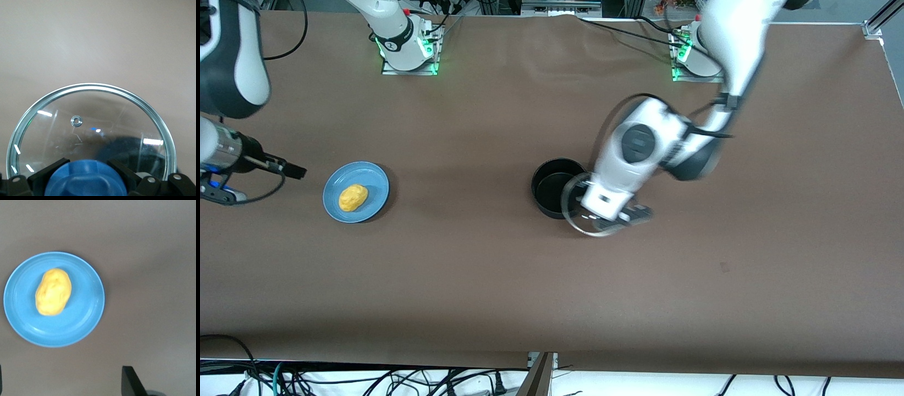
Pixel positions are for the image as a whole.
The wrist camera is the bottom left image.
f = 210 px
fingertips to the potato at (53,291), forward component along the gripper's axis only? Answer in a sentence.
The remaining forward travel before the fingers are even with the potato at (53,291) is 224 mm.
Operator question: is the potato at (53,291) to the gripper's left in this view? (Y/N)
Y.
